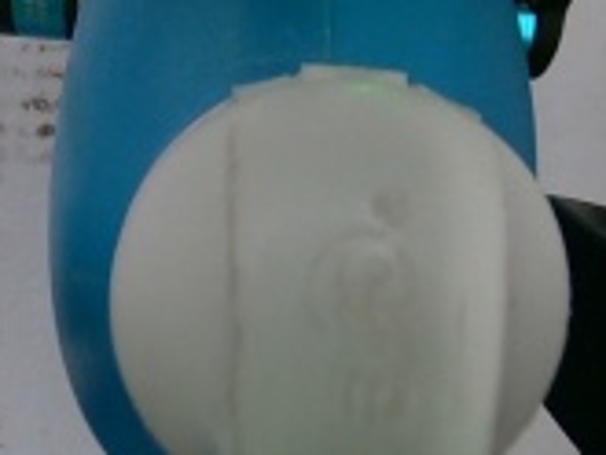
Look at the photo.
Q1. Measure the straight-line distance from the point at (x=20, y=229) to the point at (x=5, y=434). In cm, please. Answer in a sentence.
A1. The vector from the point at (x=20, y=229) to the point at (x=5, y=434) has a length of 8.9 cm.

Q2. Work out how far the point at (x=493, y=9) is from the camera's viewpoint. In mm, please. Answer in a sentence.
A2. From the viewpoint of this photo, the point at (x=493, y=9) is 94 mm away.

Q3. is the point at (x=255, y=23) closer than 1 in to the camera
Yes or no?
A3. No.

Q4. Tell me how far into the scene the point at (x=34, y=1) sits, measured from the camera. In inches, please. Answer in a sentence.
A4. Along the camera's viewing axis, the point at (x=34, y=1) is 5.1 in out.

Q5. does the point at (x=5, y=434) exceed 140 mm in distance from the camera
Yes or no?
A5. Yes.

